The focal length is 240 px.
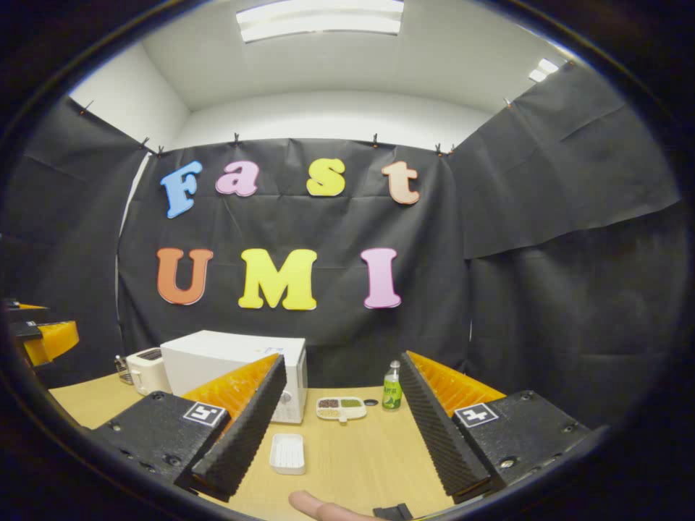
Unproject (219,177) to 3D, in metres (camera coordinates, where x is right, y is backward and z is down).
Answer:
(-0.649, -0.979, -0.490)

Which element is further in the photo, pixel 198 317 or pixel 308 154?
pixel 308 154

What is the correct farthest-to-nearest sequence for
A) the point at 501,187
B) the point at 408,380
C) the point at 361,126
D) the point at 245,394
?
the point at 361,126, the point at 501,187, the point at 408,380, the point at 245,394

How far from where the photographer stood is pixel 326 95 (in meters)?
1.586

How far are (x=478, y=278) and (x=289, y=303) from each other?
2.810 feet

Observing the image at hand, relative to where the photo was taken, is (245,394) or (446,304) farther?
(446,304)

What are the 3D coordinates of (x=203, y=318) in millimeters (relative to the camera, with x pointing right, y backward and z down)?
(-636, -849, 293)

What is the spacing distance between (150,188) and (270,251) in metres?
0.895

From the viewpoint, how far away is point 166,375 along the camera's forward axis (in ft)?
1.502

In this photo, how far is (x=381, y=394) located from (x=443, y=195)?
1112 millimetres

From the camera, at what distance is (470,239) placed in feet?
3.310

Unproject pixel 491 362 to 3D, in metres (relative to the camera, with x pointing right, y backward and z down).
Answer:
(0.631, -0.753, 0.492)

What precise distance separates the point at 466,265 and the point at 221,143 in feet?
5.002

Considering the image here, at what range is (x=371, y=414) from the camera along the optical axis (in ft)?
1.809

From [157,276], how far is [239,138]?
3.181 feet

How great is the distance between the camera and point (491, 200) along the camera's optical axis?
0.851 meters

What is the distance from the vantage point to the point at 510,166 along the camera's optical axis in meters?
0.709

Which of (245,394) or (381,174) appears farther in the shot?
(381,174)

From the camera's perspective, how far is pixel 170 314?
0.813 m

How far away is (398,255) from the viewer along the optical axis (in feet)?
3.309

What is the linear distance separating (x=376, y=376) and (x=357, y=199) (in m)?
0.941

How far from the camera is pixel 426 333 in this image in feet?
3.183

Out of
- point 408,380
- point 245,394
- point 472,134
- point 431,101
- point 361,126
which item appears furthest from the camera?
point 431,101
